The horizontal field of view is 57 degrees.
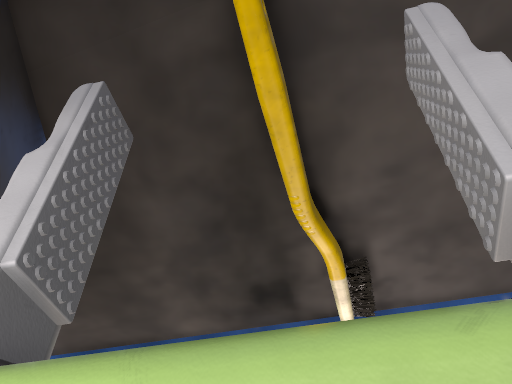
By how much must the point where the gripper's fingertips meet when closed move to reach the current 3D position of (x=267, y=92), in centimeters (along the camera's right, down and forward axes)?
(0.4, -0.1, 2.7)

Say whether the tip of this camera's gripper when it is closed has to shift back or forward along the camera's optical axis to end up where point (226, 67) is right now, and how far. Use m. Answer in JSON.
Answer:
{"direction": "forward", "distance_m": 0.037}

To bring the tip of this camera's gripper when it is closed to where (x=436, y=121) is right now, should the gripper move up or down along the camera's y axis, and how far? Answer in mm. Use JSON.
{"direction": "down", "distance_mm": 19}

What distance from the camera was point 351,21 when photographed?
16.7 cm

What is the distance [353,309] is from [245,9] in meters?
0.183

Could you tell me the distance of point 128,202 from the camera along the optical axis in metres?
0.228

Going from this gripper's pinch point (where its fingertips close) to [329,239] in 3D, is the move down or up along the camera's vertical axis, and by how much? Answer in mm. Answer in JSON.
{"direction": "down", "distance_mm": 59}

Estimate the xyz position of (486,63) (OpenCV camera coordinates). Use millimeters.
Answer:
(47, -26, 96)

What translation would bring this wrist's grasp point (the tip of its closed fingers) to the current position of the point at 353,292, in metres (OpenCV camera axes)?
(0.053, 0.090, 0.113)

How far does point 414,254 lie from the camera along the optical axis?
0.254m

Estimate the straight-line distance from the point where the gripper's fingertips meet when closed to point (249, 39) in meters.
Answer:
0.021

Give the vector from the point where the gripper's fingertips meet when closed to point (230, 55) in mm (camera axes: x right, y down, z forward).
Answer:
(-9, -16, 34)

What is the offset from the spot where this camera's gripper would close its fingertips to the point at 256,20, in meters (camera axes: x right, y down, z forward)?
(0.000, -0.020, 0.010)

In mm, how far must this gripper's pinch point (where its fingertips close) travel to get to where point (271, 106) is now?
32

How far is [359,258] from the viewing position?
0.256 metres

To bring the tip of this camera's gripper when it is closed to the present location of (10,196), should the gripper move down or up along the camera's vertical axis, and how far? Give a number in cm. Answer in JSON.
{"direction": "down", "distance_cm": 3.7}

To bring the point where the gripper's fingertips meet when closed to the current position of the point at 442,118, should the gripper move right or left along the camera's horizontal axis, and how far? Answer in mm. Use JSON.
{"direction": "right", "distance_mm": 42}

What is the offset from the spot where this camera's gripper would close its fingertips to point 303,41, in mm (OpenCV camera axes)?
(18, -20, 30)
